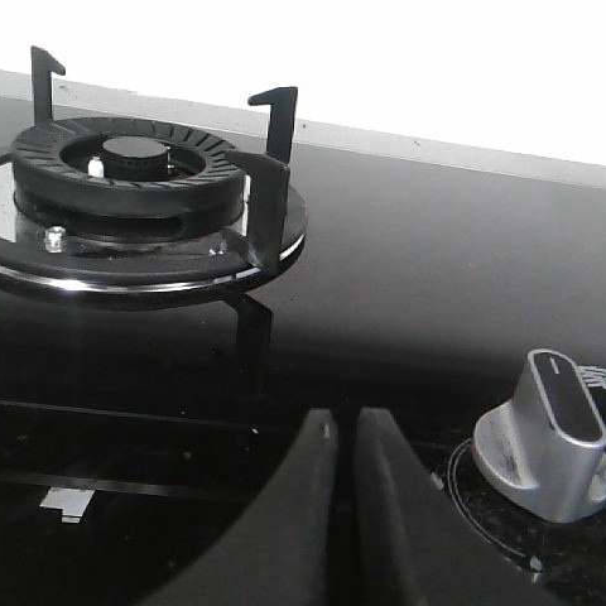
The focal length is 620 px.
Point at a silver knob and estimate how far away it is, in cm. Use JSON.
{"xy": [549, 434], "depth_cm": 16.6}
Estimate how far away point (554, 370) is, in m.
0.188
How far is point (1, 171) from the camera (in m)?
0.331
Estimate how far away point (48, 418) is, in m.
0.195
